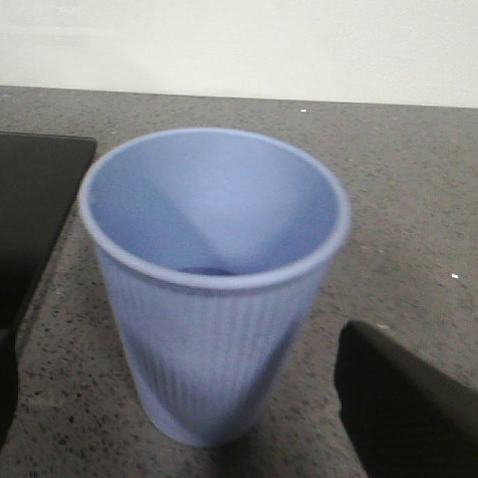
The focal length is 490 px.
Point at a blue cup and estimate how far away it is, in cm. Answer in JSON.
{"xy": [211, 288], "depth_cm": 12.6}
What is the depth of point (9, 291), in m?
0.260
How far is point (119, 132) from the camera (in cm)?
40.3
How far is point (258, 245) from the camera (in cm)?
20.1
